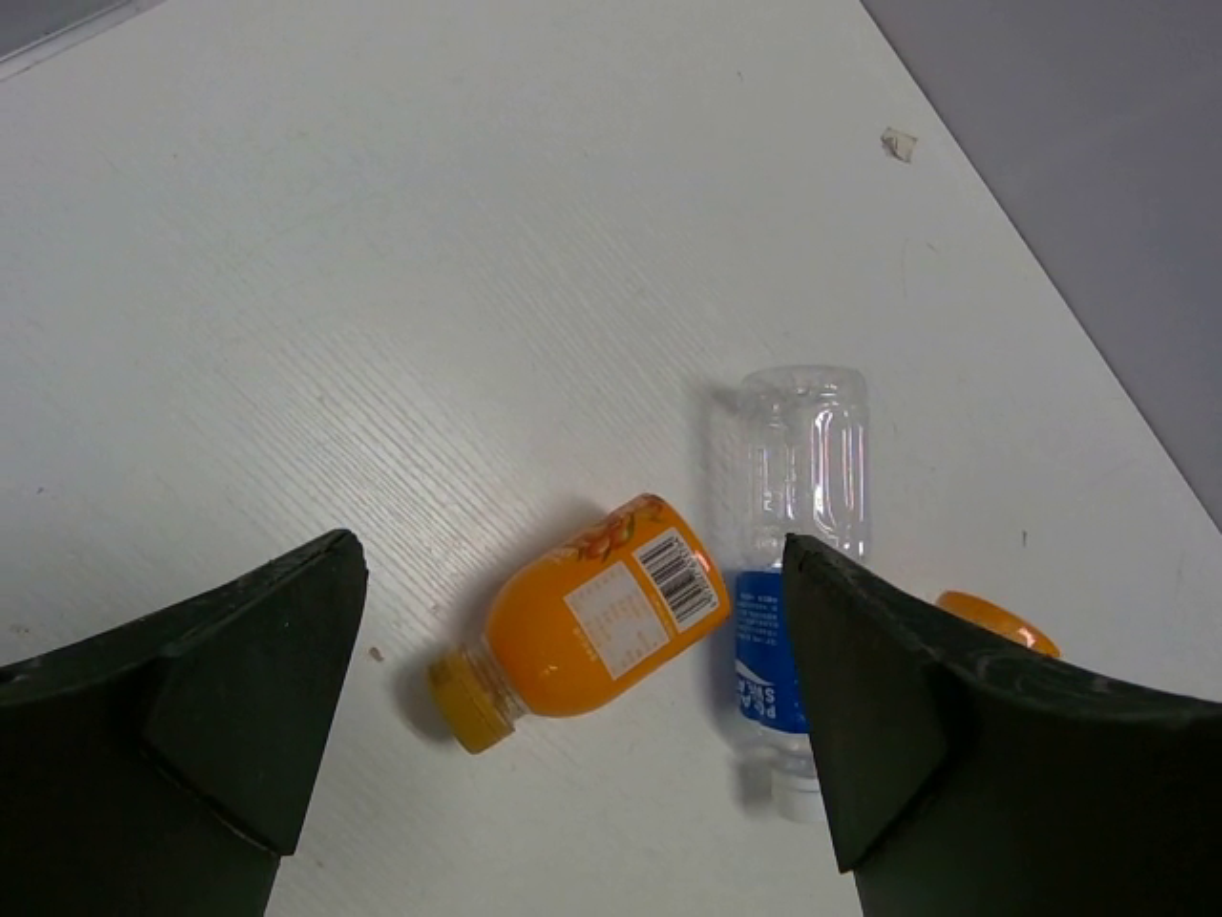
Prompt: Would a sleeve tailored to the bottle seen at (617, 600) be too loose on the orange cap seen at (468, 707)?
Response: yes

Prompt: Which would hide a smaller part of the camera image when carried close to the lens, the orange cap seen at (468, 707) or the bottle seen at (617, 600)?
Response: the orange cap

